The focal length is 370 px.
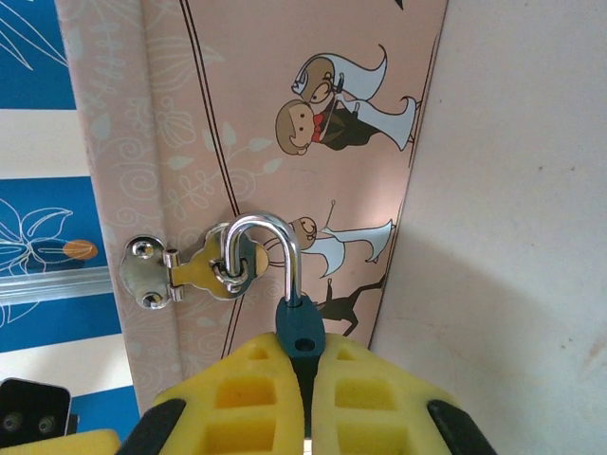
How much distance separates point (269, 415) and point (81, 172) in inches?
25.90

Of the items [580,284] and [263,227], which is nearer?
[580,284]

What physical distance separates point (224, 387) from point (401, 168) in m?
0.078

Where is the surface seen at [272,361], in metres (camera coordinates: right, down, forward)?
(-0.006, 0.028, 0.078)

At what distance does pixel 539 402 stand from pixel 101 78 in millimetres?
112

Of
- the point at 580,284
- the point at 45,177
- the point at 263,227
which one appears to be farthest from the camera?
the point at 45,177

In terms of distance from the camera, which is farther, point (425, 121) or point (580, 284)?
point (425, 121)

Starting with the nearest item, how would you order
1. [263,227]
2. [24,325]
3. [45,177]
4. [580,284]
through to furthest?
[580,284] < [263,227] < [45,177] < [24,325]

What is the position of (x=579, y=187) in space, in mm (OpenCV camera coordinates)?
(49, -7, 65)

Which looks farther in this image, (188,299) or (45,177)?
(45,177)

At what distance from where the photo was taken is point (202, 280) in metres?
0.102

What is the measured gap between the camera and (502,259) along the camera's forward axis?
83 millimetres

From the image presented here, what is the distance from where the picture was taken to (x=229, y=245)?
0.322 ft

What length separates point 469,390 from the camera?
95 millimetres

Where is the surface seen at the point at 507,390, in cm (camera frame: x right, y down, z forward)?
(4.7, 3.7, 8.4)

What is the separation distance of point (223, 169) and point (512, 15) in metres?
0.072

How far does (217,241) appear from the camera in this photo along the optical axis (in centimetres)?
10.1

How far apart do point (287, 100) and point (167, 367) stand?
0.088 metres

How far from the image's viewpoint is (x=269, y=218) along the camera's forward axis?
0.095 metres

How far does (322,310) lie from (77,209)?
26.27 inches

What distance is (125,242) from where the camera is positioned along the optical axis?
0.307ft

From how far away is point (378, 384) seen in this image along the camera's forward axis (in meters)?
0.072

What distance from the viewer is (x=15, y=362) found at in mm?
675
